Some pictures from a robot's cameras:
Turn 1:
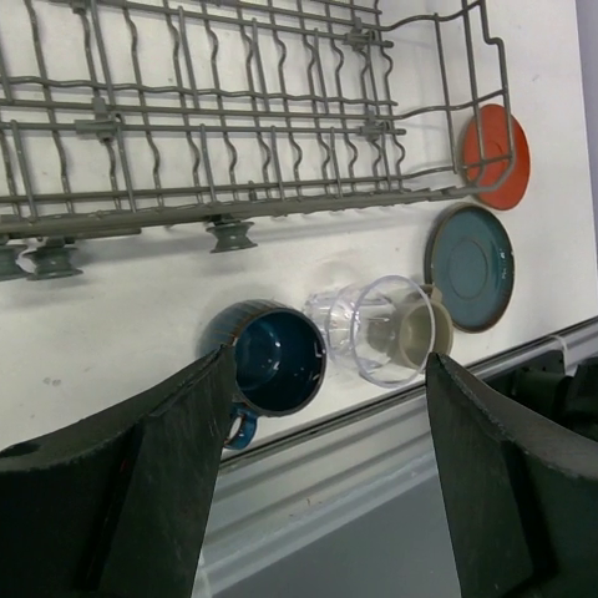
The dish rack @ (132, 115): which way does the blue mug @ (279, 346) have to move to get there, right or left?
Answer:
left
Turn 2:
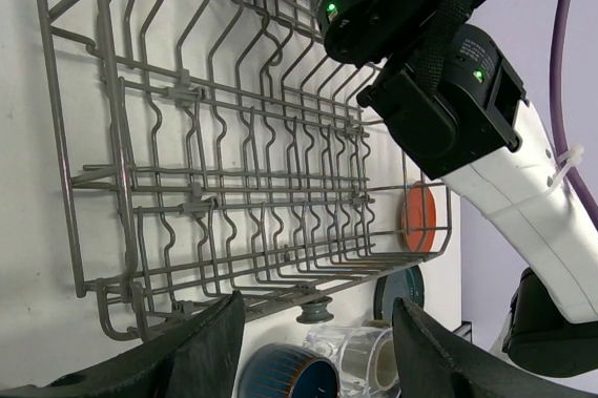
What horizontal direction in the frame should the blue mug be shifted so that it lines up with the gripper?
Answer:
right
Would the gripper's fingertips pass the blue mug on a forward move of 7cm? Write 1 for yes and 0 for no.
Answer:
1
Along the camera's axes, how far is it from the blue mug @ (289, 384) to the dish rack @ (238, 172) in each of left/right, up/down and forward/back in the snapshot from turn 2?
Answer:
4.6cm to the left, 17.5cm up and 1.7cm forward
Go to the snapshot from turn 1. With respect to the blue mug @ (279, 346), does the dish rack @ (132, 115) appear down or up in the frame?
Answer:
up
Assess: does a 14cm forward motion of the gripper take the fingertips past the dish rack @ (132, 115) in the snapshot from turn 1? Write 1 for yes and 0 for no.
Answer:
0
